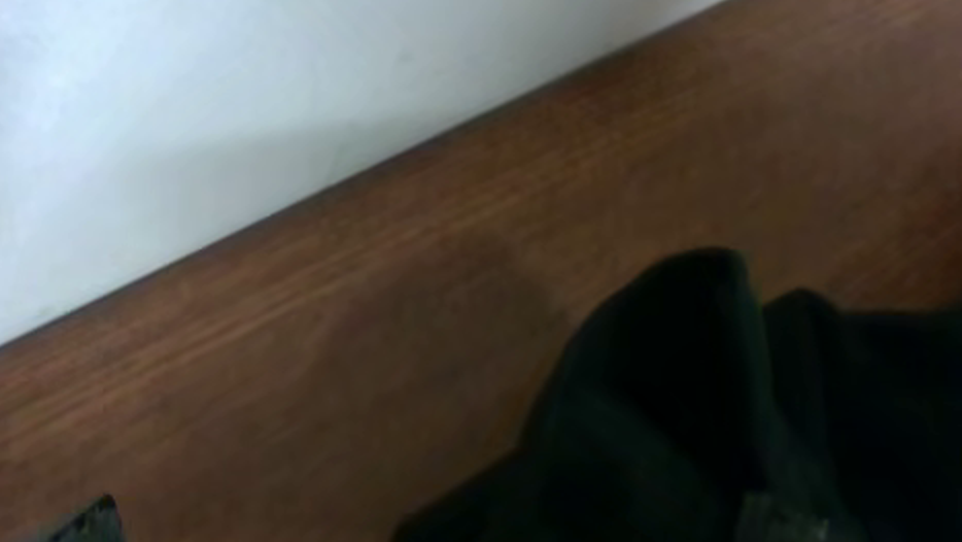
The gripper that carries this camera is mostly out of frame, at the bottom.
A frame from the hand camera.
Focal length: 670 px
**Question:** How far is it, along the gripper's heading, from the fingertips to the black garment at column 901, row 421?
**Answer:** About 4.7 cm

**Question:** Is the black garment at column 901, row 421 sitting left or right of the fingertips?
**Answer:** Right

